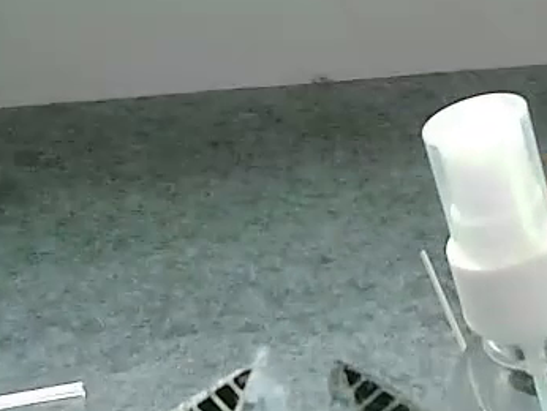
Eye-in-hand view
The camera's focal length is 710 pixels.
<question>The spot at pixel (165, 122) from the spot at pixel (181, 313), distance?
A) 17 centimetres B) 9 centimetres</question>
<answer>A</answer>
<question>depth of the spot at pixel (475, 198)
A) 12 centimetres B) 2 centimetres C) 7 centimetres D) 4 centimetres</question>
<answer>A</answer>
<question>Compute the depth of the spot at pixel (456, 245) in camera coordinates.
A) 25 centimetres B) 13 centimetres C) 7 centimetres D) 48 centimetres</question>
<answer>B</answer>
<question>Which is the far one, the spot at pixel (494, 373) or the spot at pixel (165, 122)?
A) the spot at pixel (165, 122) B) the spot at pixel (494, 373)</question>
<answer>A</answer>
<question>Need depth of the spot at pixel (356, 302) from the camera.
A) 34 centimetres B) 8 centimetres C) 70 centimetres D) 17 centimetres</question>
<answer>A</answer>
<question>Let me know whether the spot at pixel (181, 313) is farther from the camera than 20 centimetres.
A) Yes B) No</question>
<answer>A</answer>
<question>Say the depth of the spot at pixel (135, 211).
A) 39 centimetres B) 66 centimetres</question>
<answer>A</answer>
